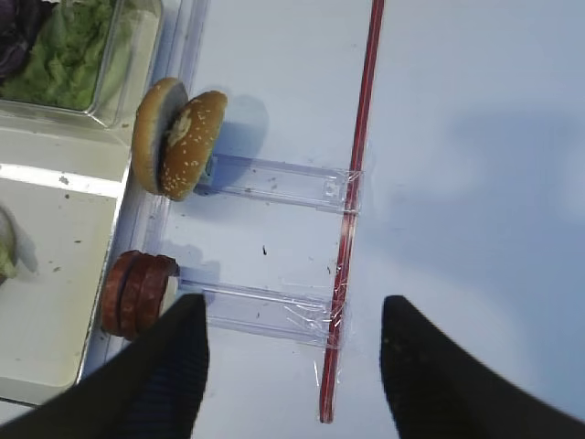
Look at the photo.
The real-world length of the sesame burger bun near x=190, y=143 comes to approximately 86mm.
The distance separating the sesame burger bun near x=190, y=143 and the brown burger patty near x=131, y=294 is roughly 116mm.
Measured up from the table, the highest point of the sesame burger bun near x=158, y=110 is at 96mm.
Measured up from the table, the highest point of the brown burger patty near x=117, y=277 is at 65mm.
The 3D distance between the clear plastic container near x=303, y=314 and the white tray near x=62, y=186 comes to 239mm.
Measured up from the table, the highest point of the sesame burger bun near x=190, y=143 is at 87mm.
